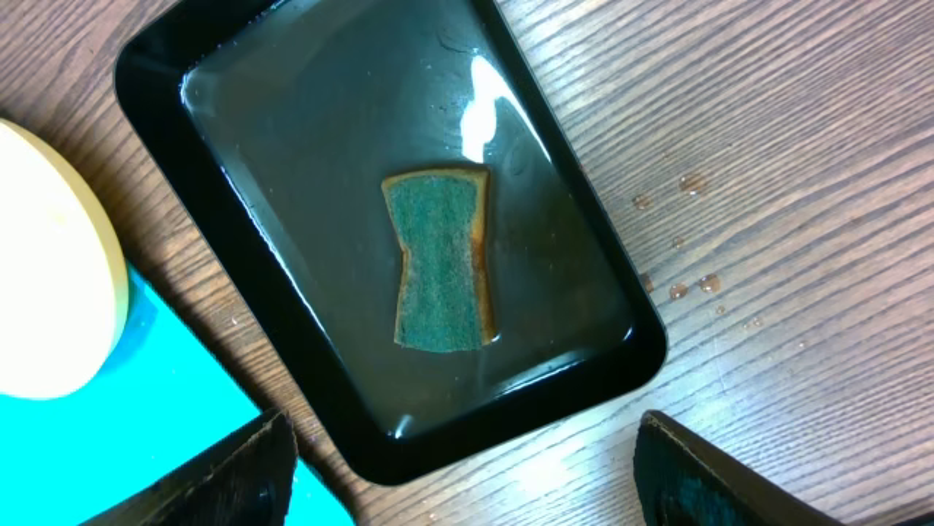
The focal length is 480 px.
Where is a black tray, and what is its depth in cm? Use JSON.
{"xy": [294, 97], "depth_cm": 26.2}
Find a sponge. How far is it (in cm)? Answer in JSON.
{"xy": [435, 197], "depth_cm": 25.7}
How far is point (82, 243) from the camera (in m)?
0.280
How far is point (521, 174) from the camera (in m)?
0.253
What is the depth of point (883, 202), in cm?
23.2
